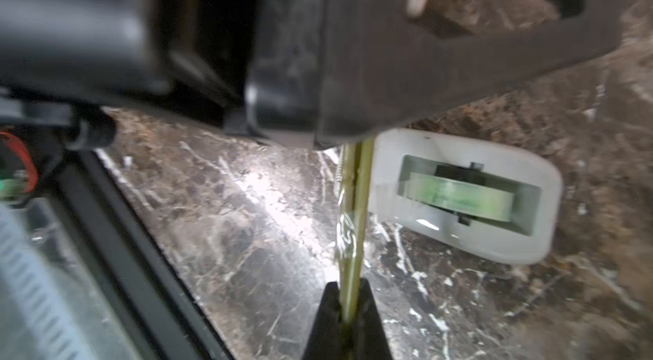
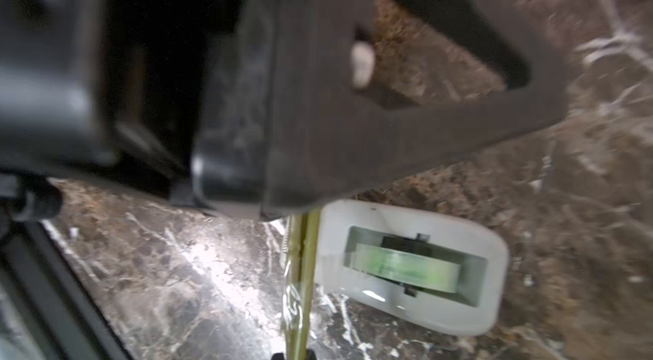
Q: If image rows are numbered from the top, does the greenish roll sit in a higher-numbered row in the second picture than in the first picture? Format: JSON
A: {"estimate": "yes"}
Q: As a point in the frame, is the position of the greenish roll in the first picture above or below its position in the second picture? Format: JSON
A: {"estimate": "above"}
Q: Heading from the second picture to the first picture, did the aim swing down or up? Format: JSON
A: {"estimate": "down"}
